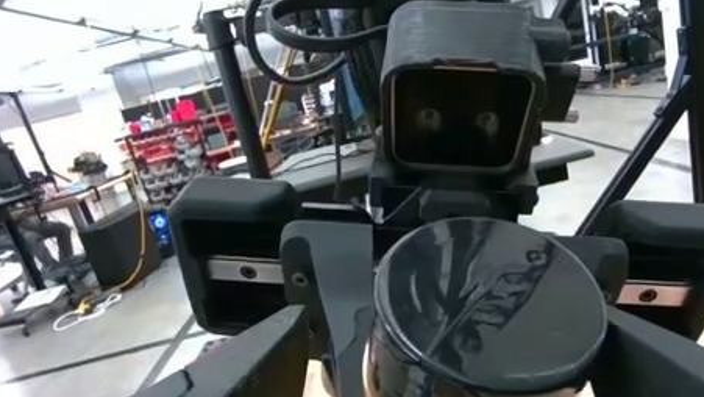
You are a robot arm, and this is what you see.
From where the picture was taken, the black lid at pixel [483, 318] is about 0.09 metres away.
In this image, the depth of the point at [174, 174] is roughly 5.18 metres.
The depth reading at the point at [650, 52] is 4.90 metres.
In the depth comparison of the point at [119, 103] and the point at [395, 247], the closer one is the point at [395, 247].
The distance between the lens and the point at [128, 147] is 5.05 metres.
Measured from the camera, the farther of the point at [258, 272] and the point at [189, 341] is the point at [189, 341].
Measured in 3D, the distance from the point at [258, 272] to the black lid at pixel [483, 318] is 0.11 metres.
